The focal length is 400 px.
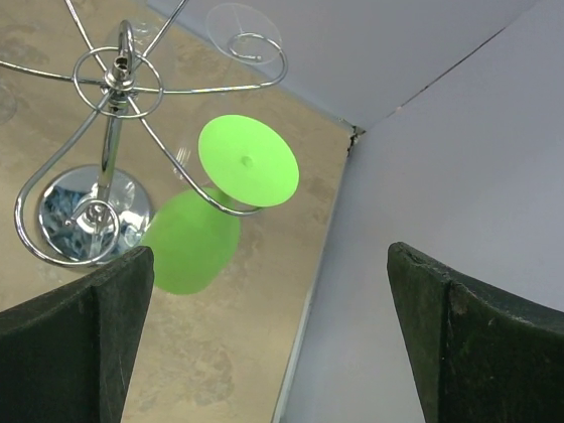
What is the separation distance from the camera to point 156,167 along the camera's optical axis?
59.1cm

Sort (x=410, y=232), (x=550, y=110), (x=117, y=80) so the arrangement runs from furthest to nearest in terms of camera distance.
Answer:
(x=410, y=232), (x=550, y=110), (x=117, y=80)

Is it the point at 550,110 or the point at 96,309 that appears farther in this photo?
the point at 550,110

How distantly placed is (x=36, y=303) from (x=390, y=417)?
1.413ft

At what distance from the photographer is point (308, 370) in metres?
0.60

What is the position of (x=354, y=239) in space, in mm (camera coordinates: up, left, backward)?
(-46, -120, -666)

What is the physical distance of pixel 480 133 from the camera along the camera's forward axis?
0.51 m

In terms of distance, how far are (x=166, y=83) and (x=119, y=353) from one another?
0.60 meters

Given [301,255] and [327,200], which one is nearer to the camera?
[301,255]

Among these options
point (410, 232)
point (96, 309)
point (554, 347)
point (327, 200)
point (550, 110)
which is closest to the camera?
point (554, 347)

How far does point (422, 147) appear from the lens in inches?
24.31

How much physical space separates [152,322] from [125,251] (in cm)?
10.2

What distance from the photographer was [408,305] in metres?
0.13

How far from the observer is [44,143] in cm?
52.9

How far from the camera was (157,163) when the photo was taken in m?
0.59

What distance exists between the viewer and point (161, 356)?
1.694 ft

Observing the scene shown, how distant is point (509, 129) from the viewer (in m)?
0.47

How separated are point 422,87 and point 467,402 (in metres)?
0.69

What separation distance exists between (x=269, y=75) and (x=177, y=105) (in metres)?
0.20

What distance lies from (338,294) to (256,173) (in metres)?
0.41

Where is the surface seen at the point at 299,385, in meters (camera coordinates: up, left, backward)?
(-0.266, -0.027, -0.604)

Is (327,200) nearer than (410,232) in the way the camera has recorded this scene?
No

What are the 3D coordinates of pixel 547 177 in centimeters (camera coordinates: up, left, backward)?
(3.4, -26.5, -39.6)
